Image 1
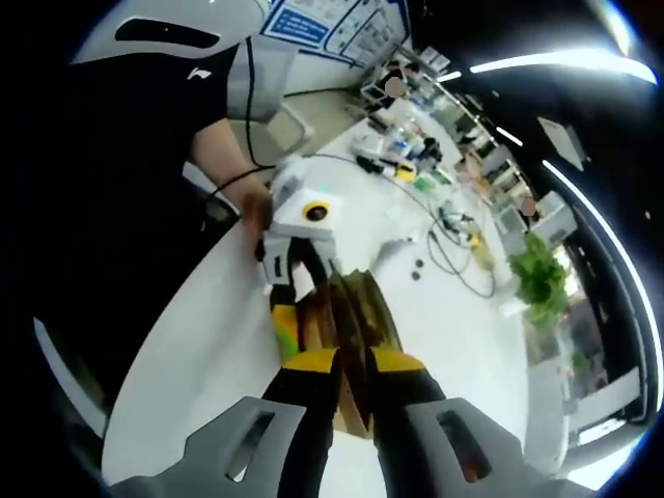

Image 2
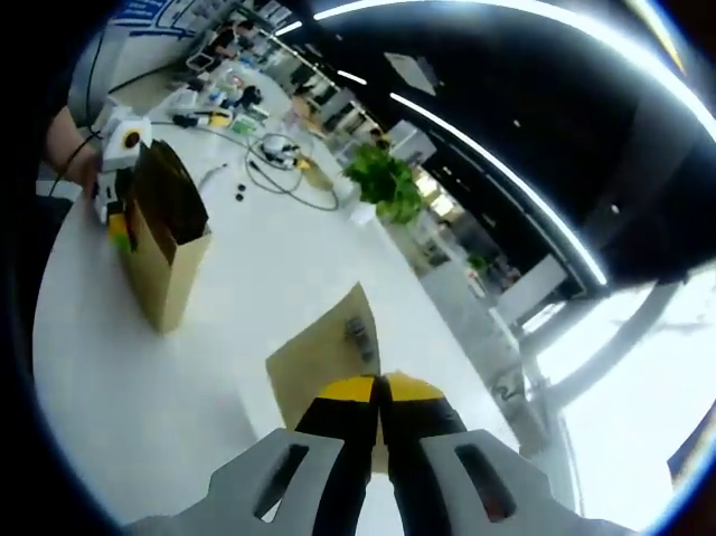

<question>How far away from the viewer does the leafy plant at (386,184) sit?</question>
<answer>80.6 cm</answer>
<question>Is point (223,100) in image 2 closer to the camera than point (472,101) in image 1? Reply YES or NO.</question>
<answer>YES</answer>
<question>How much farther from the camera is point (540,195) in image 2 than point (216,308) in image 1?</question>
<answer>284.3 cm</answer>
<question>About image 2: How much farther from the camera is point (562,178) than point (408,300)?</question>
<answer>145.3 cm</answer>
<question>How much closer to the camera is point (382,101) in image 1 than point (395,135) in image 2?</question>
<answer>183.9 cm</answer>
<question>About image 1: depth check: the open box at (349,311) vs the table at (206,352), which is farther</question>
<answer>The table</answer>
